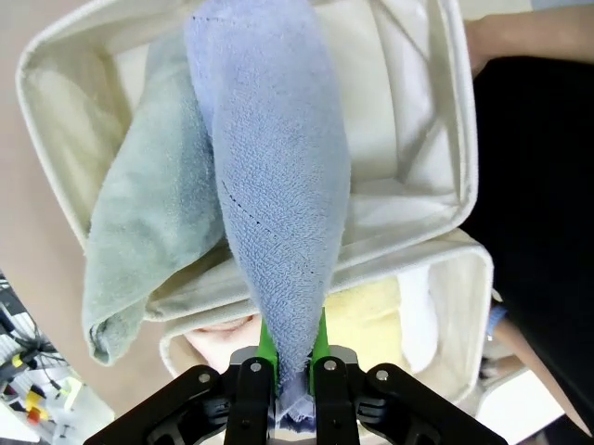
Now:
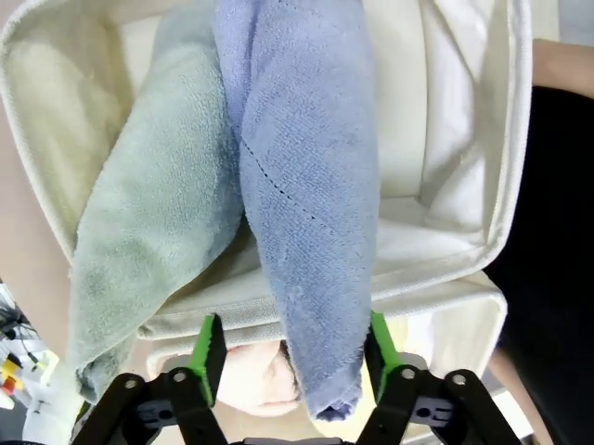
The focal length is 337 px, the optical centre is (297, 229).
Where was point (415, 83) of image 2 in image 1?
[377, 73]
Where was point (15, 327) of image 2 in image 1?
[36, 357]
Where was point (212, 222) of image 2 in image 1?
[206, 210]
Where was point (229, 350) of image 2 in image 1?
[235, 327]
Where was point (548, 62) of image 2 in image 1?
[502, 33]
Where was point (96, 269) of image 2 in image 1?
[107, 243]
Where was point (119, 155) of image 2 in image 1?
[123, 154]
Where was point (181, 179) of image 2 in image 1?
[175, 168]
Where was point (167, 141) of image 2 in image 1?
[161, 139]
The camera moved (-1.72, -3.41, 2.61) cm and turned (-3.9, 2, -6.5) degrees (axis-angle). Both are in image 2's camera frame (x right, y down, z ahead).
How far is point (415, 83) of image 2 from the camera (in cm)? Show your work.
Match in image 1: (377, 73)
Lens distortion: too large to triangulate
Depth by eye ≈ 25.3 cm
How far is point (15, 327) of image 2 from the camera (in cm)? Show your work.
Match in image 1: (36, 357)
Lens distortion: too large to triangulate
Depth by eye ≈ 53.8 cm
